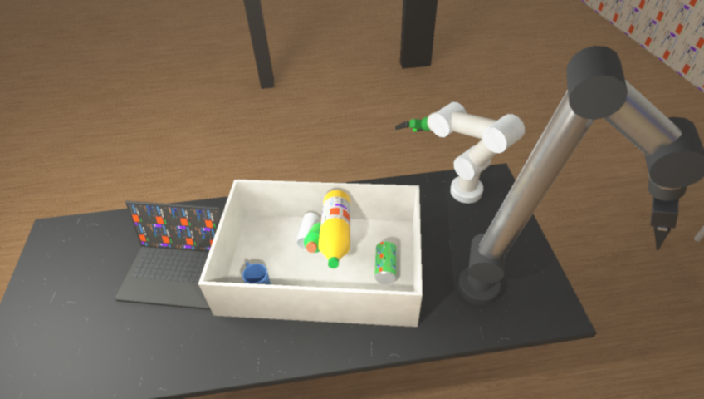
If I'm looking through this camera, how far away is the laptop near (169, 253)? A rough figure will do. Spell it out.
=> One hundred fifty-five centimetres
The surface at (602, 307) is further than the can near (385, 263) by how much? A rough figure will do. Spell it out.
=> Seventy-five centimetres
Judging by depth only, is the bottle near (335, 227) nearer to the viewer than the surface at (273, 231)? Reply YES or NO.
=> YES
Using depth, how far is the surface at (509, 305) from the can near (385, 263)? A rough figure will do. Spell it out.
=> Thirty-eight centimetres
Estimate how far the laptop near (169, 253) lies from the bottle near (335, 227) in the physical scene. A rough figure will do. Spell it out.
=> Sixty centimetres
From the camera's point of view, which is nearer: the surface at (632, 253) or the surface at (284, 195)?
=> The surface at (284, 195)
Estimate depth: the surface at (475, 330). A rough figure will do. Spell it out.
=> One hundred thirty-five centimetres
